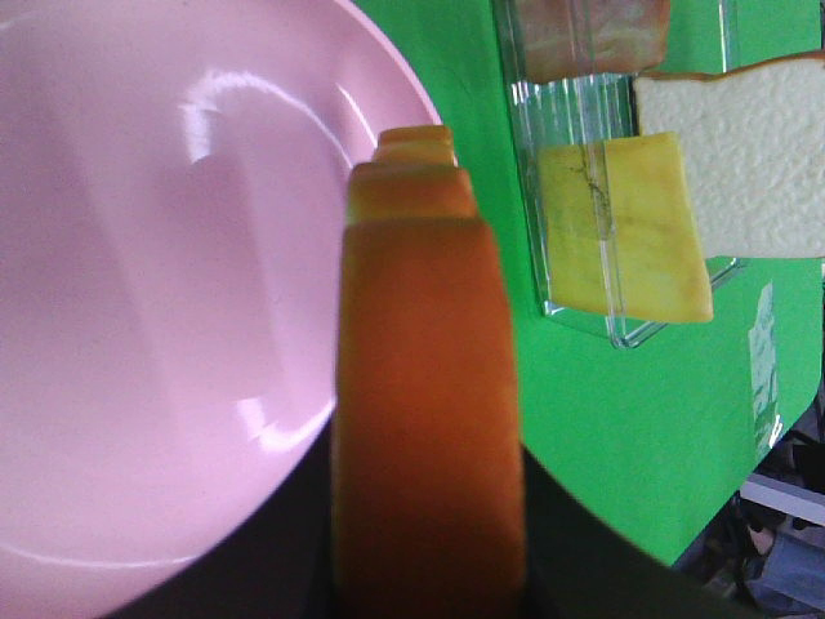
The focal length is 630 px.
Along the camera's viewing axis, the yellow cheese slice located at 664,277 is twenty-seven centimetres out.
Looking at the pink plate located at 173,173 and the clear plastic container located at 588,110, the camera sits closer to the pink plate.
